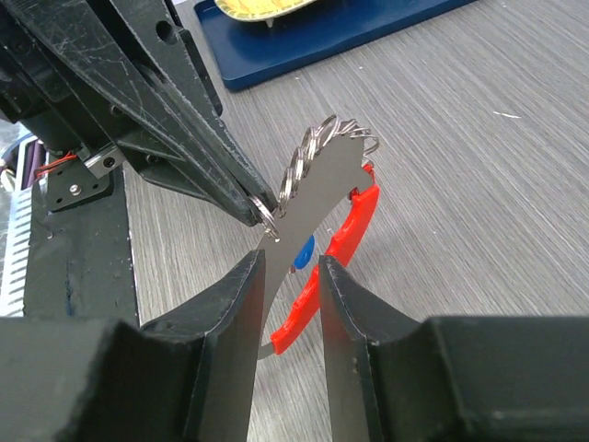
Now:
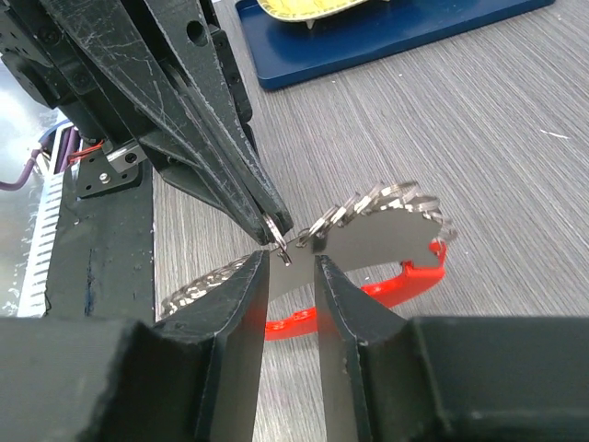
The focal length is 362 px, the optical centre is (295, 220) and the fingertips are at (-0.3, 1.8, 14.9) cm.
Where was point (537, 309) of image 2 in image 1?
[501, 279]
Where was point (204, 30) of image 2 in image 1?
[173, 29]
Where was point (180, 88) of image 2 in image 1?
[156, 86]
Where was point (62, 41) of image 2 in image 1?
[33, 50]
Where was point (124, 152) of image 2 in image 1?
[101, 157]
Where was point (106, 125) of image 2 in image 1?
[80, 132]
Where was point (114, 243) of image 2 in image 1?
[91, 254]
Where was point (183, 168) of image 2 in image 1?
[163, 166]
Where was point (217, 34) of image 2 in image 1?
[183, 33]
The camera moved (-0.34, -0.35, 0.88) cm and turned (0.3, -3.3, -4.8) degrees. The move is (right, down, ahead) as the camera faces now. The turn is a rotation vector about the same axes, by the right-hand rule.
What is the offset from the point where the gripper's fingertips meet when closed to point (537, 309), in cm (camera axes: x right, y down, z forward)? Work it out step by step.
Same point in image 1: (501, 279)
Lens distortion: small
Without the rotation = (501, 279) rotated by (-0.3, 3.3, 4.8) degrees = (524, 302)
Shift in x = 524 - 537 = -13 px
Pixels from centre = 524 - 295 = 229 px
Depth = (focal length * move right - pixels from centre * move ahead) / shift = (362 * (-0.34) - 229 * 0.88) / (-13) = (-123.08 - 201.52) / (-13) = -324.6 / (-13) = 25.0 cm
Right of the camera ~ 16.9 cm
Down from the camera ~ 6.3 cm
From the fingertips = (right, down, depth) - fingertips = (16.9, 6.3, 25.0) - (-0.3, 1.8, 14.9) = (17.2, 4.5, 10.1) cm
If I closed now, would that point be between the fingertips? no
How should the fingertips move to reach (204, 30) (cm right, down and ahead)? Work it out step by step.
Same point in image 1: (173, 29)
Lens distortion: small
Without the rotation = (173, 29) rotated by (-0.3, 3.3, 4.8) degrees = (212, 26)
Shift in x = 212 - 204 = 8 px, too small to triangulate
Depth ~ 13.5 cm
Right of the camera = (x - centre x) * depth / focal length = (204 - 295) * 13.5 / 362 = -3.4 cm
Down from the camera = (y - centre y) * depth / focal length = (30 - 220) * 13.5 / 362 = -7.1 cm
From the fingertips = (right, down, depth) - fingertips = (-3.4, -7.1, 13.5) - (-0.3, 1.8, 14.9) = (-3.1, -8.9, -1.4) cm
If I closed now, would that point be between the fingertips? no
